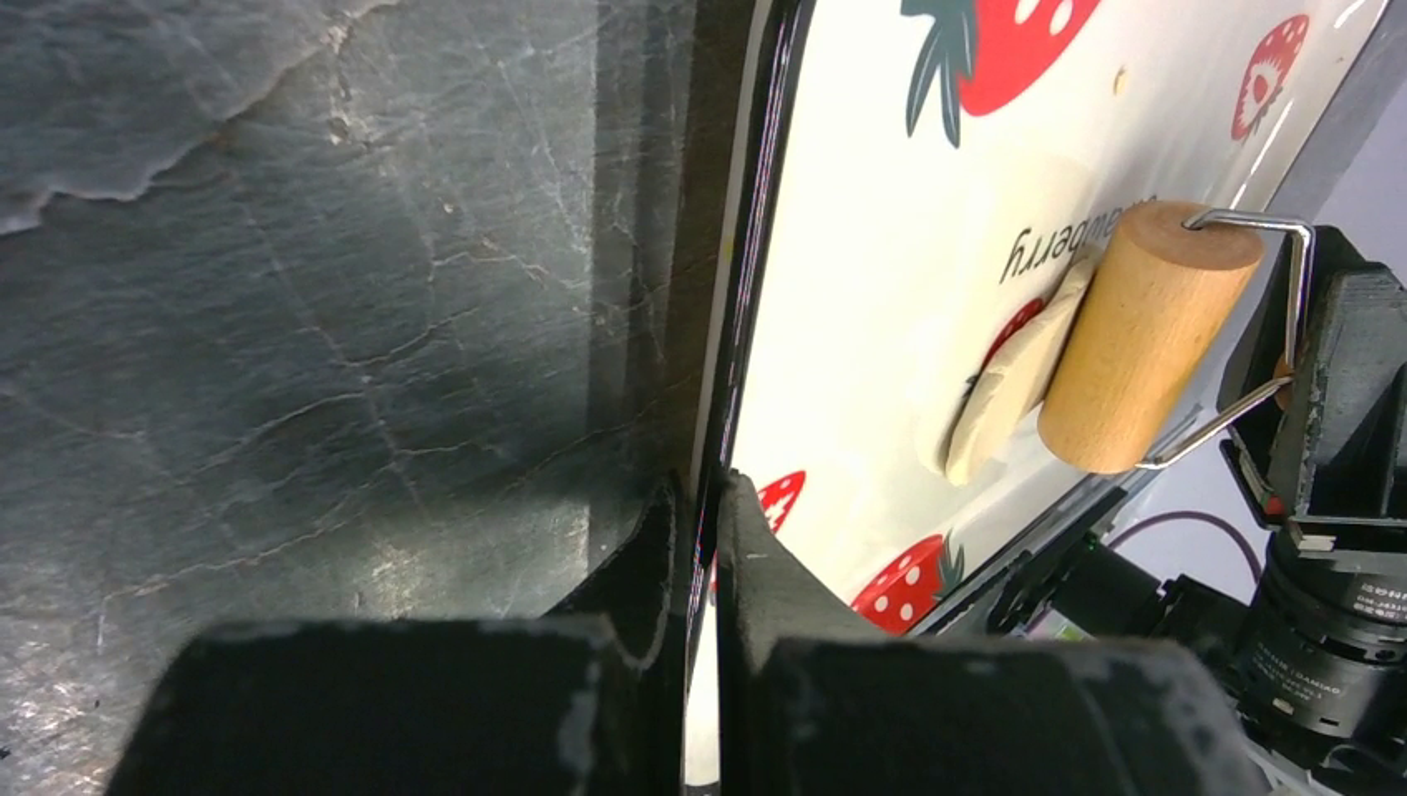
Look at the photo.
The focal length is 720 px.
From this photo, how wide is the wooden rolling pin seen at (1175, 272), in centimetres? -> ~4.0 centimetres
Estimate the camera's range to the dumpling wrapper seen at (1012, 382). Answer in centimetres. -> ~23.4 centimetres
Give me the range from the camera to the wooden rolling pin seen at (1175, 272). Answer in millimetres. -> ~215 millimetres
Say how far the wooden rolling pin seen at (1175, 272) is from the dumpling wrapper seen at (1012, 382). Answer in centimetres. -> ~5.6 centimetres
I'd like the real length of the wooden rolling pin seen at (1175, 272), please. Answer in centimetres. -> ~8.9 centimetres
